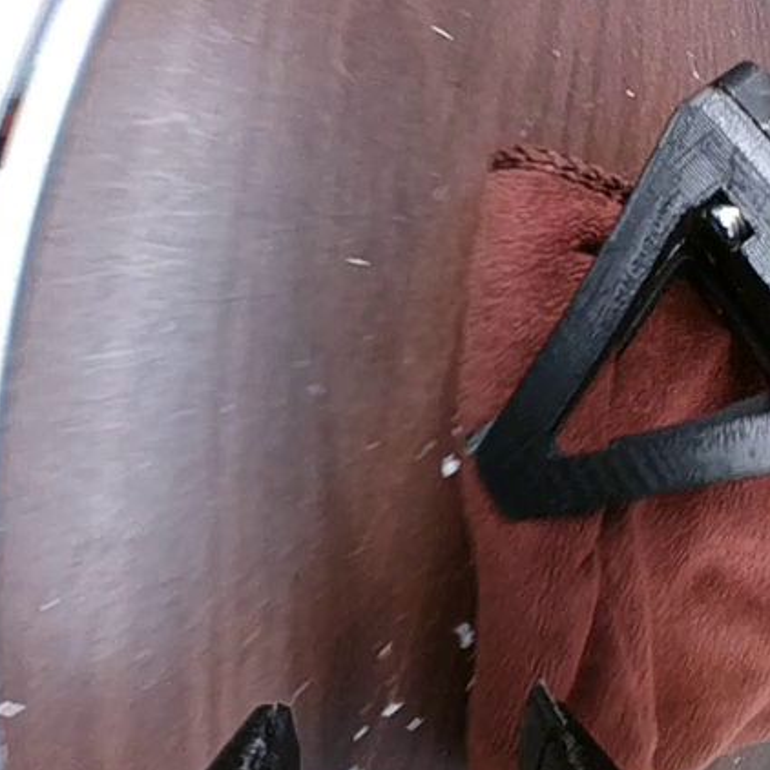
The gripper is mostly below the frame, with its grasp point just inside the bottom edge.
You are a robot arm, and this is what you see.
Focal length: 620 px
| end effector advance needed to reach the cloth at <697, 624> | 1.5 inches. |
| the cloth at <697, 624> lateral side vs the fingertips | Right. |
